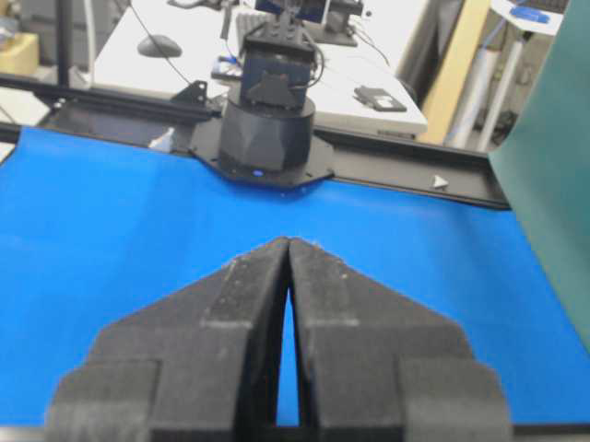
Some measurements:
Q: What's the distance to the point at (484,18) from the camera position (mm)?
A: 2437 mm.
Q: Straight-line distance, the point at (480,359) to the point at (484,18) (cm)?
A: 218.4 cm.
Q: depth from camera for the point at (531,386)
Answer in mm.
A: 563 mm.
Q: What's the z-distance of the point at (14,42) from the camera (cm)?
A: 254.3 cm.
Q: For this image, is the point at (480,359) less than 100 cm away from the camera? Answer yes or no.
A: Yes.
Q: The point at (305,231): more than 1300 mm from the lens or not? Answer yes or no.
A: No.
